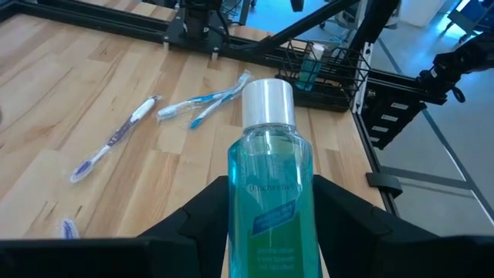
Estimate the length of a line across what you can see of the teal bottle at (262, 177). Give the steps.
Physical size ≈ 3.3 cm
Endpoints: (228, 178), (313, 177)
Size in the image = √((313 - 228)² + (178 - 177)²) = 85 px
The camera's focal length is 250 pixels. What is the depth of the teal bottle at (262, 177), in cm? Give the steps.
Depth = focal length × physical size / size in the image = 250 × 3.3 / 85 = 9.7 cm
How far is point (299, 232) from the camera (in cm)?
8.7
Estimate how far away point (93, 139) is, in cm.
35.3
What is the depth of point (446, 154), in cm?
197.2
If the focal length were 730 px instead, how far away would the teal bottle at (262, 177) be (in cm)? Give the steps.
Depth = focal length × physical size / size in the image = 730 × 3.3 / 85 = 28.3 cm
